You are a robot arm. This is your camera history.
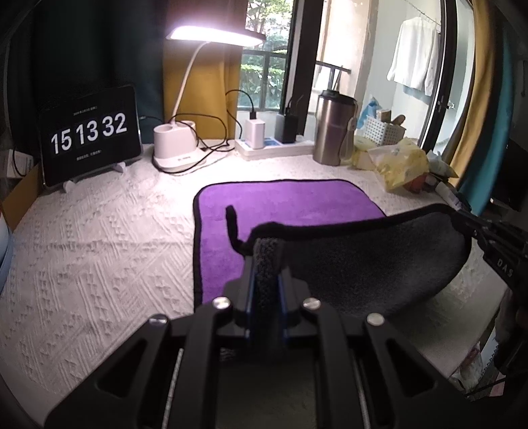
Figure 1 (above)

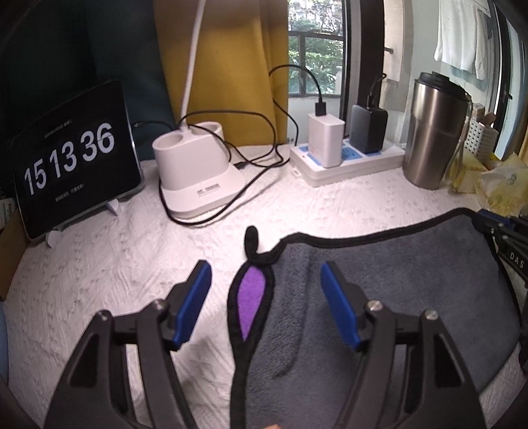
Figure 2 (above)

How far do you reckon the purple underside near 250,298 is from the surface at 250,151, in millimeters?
approximately 230 millimeters
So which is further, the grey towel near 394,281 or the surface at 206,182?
the surface at 206,182
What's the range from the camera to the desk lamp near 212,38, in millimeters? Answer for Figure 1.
approximately 209 millimeters
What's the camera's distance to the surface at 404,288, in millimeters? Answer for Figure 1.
approximately 127 millimeters
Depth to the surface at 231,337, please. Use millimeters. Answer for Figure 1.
approximately 66 millimeters
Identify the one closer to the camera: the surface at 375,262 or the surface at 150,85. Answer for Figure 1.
the surface at 375,262
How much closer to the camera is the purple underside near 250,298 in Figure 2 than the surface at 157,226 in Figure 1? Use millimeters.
100 millimeters
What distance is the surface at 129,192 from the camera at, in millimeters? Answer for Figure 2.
approximately 244 millimeters
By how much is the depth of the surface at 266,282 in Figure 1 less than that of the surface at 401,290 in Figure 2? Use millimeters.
24 millimeters
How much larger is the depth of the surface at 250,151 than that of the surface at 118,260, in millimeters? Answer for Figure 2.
approximately 136 millimeters
